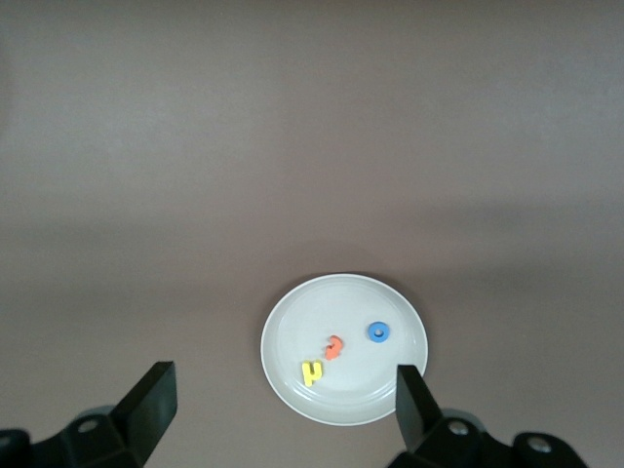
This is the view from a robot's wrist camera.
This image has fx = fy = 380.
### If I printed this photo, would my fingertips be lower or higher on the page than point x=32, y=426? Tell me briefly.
In the photo, the fingertips appear higher than point x=32, y=426.

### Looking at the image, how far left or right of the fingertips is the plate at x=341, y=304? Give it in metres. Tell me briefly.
0.046 m to the right or so.

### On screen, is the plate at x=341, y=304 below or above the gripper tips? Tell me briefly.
The plate at x=341, y=304 appears above the gripper tips in the picture.

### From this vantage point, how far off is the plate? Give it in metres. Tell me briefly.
Estimated at 0.456 m.

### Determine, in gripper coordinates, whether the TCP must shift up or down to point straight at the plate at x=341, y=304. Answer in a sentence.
Move the gripper down.

